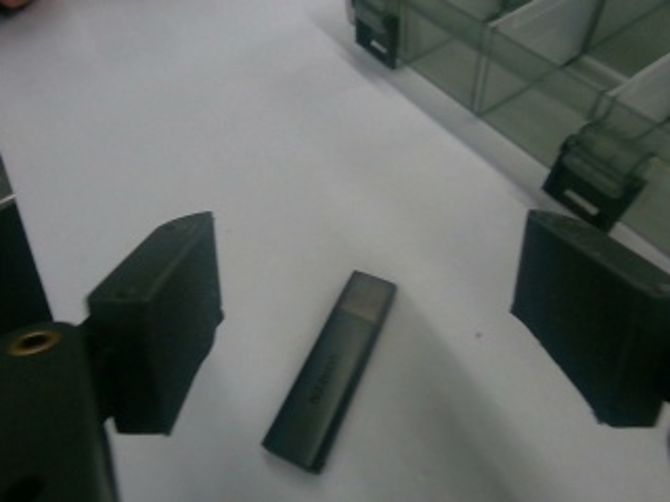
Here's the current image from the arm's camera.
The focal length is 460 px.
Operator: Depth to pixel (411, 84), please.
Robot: 20.8 centimetres
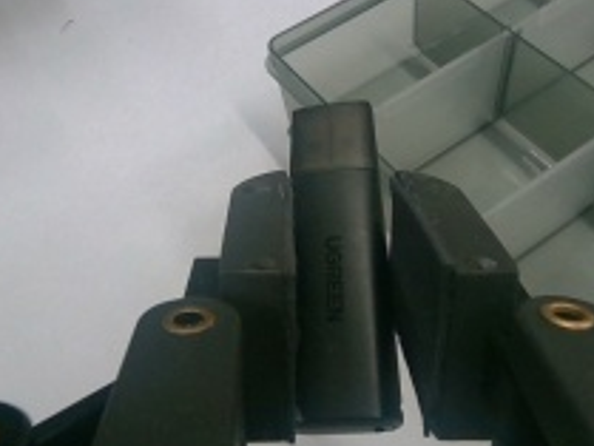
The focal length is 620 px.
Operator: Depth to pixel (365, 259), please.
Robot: 10.4 centimetres
